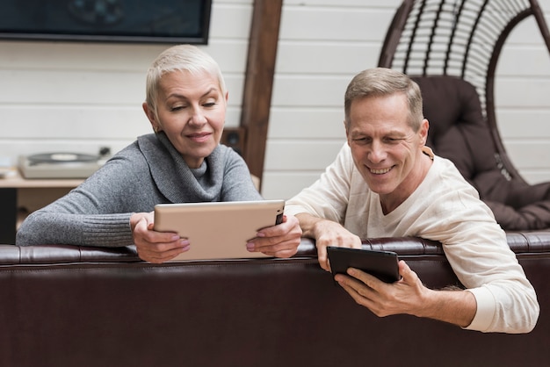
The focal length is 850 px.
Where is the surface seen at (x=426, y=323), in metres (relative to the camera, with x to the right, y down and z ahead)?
(0.37, 0.34, 2.08)

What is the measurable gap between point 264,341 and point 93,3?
241 centimetres

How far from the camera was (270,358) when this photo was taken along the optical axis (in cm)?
202

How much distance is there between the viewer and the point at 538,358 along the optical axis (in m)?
2.19

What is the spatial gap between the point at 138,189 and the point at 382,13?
2.45m

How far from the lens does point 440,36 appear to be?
14.1 feet

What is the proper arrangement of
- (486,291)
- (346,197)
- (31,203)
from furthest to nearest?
(31,203) > (346,197) > (486,291)

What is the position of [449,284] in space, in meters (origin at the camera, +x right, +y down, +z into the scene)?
(0.42, 0.25, 2.06)

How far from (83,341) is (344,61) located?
2779 millimetres

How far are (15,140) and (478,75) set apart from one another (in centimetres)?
236

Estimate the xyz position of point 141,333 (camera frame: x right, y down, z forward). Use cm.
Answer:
(-30, 34, 191)

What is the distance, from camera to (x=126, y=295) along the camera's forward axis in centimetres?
188

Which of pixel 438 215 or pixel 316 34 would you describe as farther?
pixel 316 34

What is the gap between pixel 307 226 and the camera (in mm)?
2180

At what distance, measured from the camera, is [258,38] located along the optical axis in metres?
4.10

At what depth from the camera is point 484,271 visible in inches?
77.9

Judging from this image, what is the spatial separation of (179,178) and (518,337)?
0.97 meters

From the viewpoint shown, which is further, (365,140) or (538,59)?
(538,59)

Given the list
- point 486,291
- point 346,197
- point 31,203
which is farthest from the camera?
point 31,203

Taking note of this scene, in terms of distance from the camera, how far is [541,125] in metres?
4.82

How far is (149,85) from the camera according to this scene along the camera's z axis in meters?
2.27

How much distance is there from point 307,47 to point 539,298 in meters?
2.41
